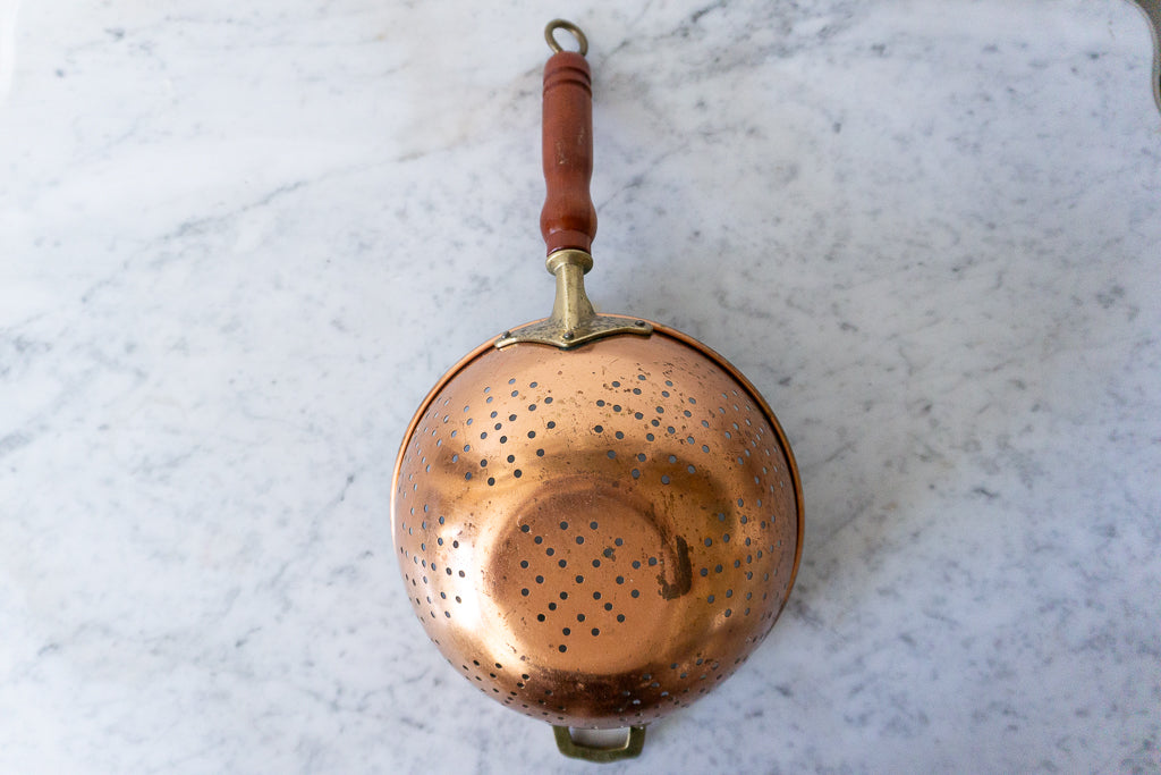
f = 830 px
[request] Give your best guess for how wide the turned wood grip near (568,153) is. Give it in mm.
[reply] 27
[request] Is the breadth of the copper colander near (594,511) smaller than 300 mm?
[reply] yep
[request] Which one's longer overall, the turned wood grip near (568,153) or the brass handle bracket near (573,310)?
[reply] turned wood grip
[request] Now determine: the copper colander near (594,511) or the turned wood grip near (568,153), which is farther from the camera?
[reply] turned wood grip
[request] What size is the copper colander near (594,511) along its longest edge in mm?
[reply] 371
